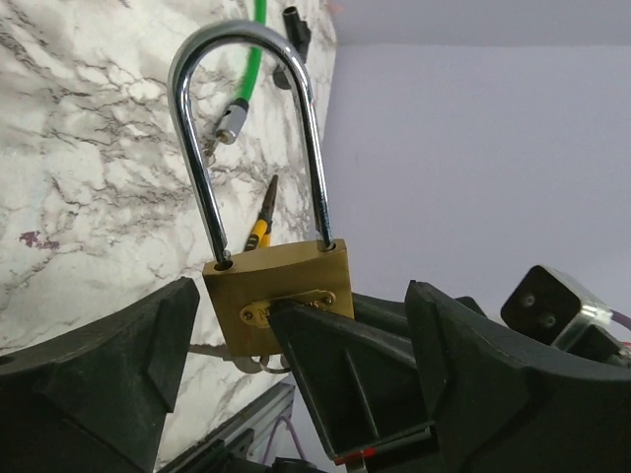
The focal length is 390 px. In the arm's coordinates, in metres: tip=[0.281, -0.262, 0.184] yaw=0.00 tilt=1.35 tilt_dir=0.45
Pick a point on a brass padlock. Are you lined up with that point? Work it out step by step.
Brass padlock: pixel (306, 271)
Going straight down, the gripper lands at: (292, 289)
Offset right in the picture ≈ 0.003 m
Offset up in the picture ≈ 0.007 m
Picture right, in the arm's axes = (cos(yaw), sin(yaw)) = (cos(0.00), sin(0.00)) = (1.000, 0.000)
Picture up, in the arm's axes = (-sin(yaw), cos(yaw)) = (0.000, 1.000)
Move = offset right * picture right + offset up * picture up = 0.003 * (1.000, 0.000) + 0.007 * (0.000, 1.000) = (0.003, 0.007) m
Target = tip + move = (0.281, -0.262) + (0.003, 0.007) = (0.284, -0.255) m
Length of the move = sqrt(0.003^2 + 0.007^2) = 0.008 m
Lined up (within 0.02 m)? 0.008 < 0.02, so yes
